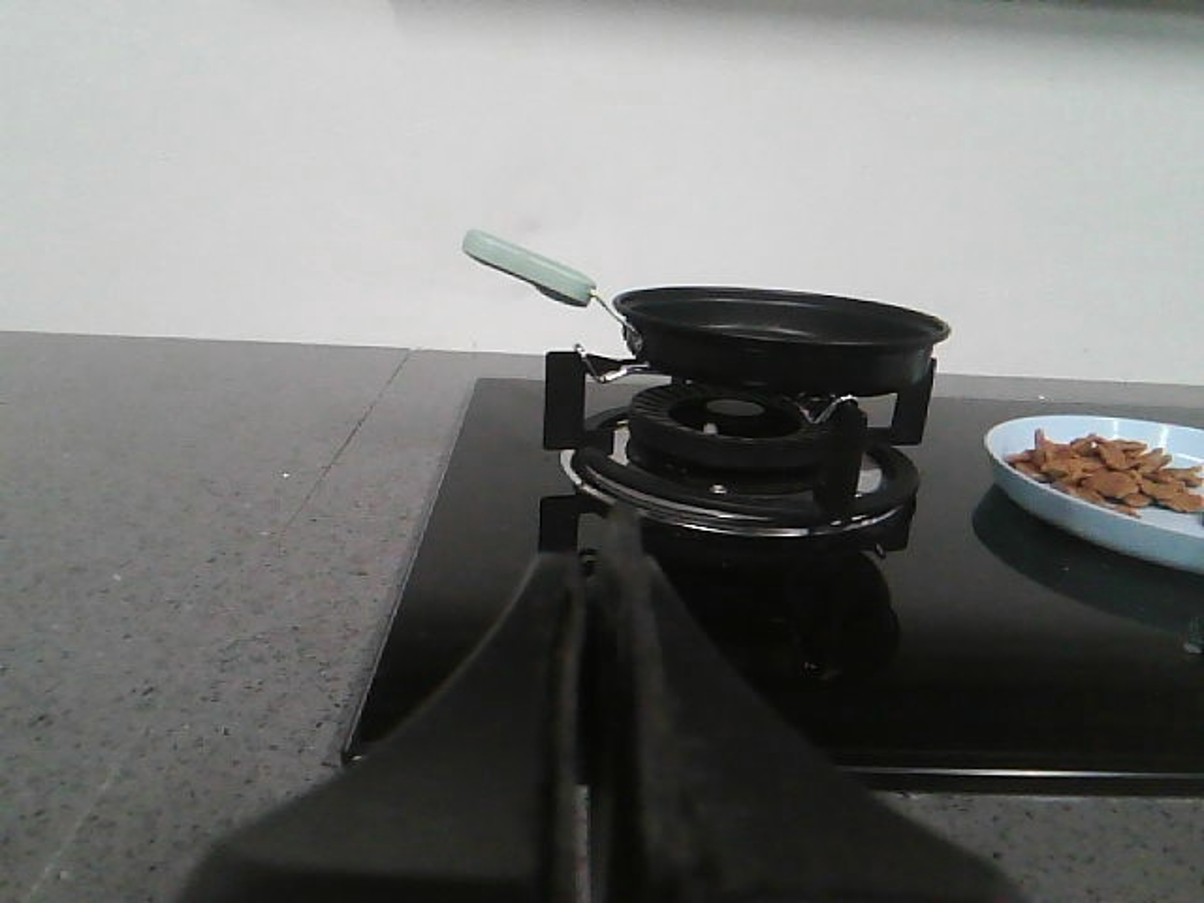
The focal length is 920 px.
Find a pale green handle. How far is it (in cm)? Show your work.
Position in the image: (557, 281)
Endpoints: (463, 239), (592, 296)
Span in the image = sqrt((592 - 463)^2 + (296 - 239)^2) = 141 px
True span: about 6.4 cm
Depth = focal length * true span / span in the image = 920 * 6.4 / 141 = 41.8 cm
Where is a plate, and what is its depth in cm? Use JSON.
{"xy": [1169, 537], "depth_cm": 38.2}
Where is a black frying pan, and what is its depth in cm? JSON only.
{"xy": [792, 343], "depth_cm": 38.5}
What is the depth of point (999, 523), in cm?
43.6
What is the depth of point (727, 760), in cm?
7.2
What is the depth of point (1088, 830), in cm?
24.5
